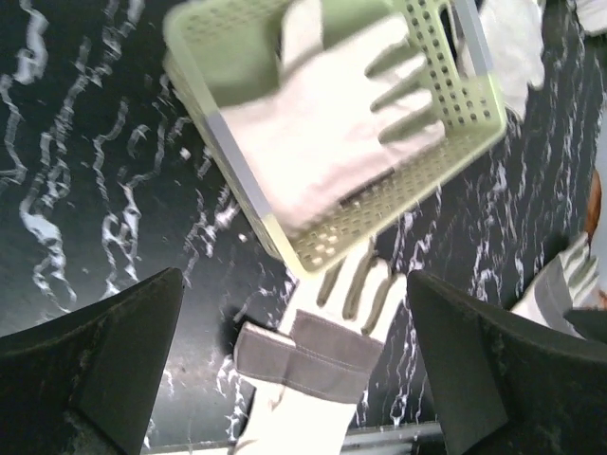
Q: Does forward motion of 20 mm put the gripper's fingertips on the far side of the point level with the white glove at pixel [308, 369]? Yes or no?
A: no
Q: Does the basket at pixel [220, 61] have to shift right to be in line with the gripper, which stays put? Yes or no?
A: yes
Q: Answer left or right: which side of the hand is the white glove on in the photo?
A: right
Q: On the screen, which way vertically is the white glove from the basket at pixel [220, 61]? Up or down?
A: down
